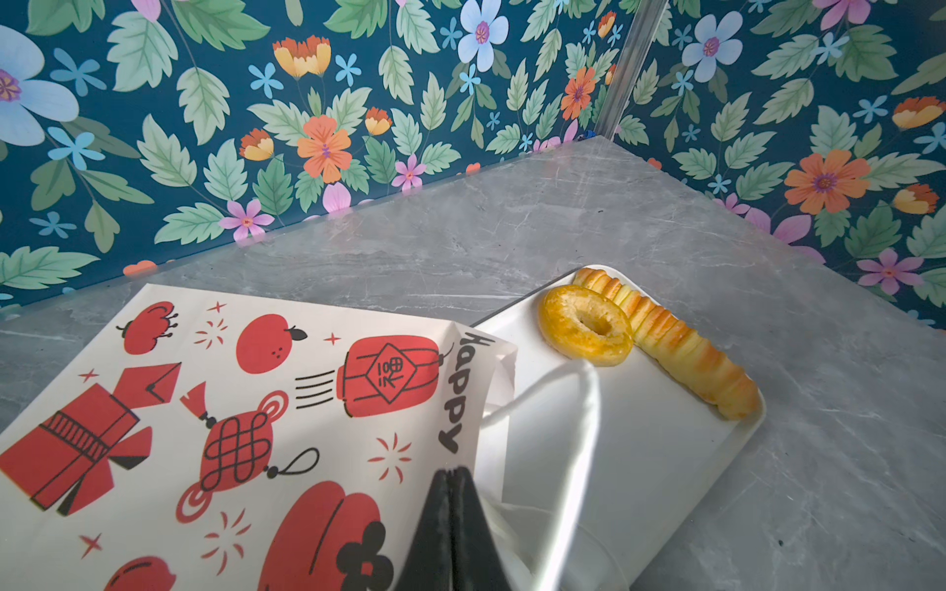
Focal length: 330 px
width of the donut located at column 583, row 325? 0.097 metres
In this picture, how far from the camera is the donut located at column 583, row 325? 0.329 metres
